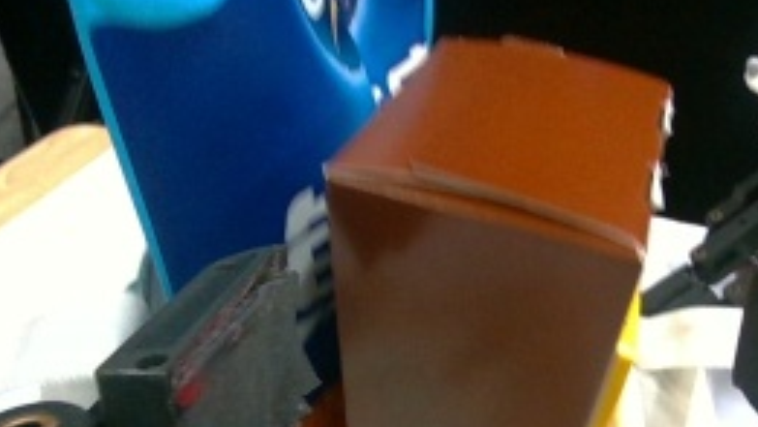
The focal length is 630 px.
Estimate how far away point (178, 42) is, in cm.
9.1
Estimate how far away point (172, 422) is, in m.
0.063
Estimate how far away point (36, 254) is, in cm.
35.0
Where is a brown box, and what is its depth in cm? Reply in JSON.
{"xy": [492, 178], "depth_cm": 10.4}
